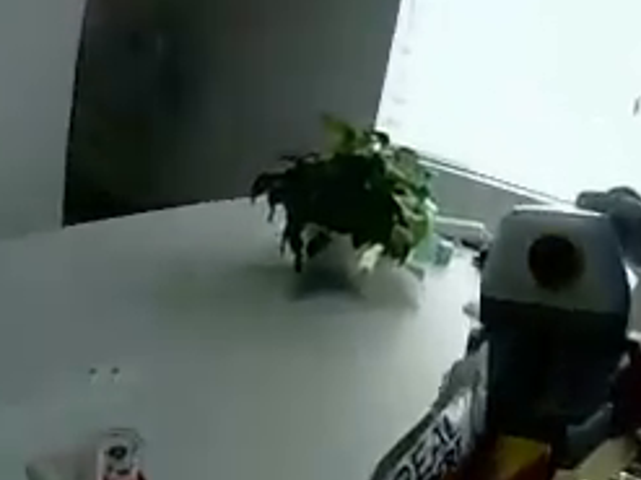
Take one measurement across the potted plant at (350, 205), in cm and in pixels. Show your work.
Real size ≈ 32.2 cm
Edge pixels: (306, 153), (400, 264)
Size in the image = √((400 - 306)² + (264 - 153)²) = 145 px
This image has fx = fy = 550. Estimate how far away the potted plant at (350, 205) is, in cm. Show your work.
Depth = focal length × real size / size in the image = 550 × 32.2 / 145 = 122.1 cm
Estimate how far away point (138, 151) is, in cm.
345.8
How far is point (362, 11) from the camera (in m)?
2.55
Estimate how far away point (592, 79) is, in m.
2.14
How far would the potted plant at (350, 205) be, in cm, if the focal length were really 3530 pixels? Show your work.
Depth = focal length × real size / size in the image = 3530 × 32.2 / 145 = 783.9 cm
